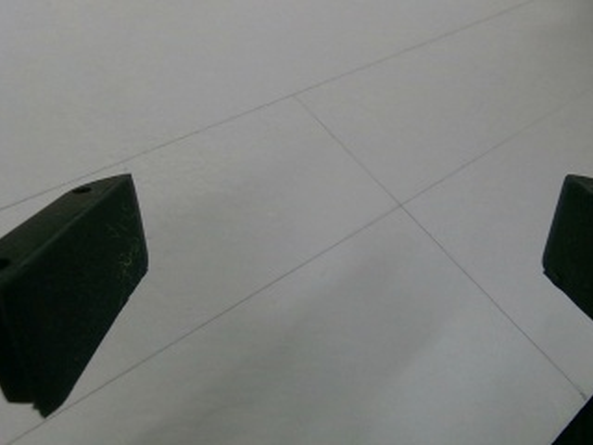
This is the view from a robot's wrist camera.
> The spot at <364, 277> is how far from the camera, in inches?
about 7 inches
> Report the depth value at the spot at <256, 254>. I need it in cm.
about 17 centimetres
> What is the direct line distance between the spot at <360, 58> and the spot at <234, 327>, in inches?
about 7 inches
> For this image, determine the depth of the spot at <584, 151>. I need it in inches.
about 9 inches
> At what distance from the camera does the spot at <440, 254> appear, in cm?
about 18 centimetres
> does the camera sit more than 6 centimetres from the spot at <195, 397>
yes
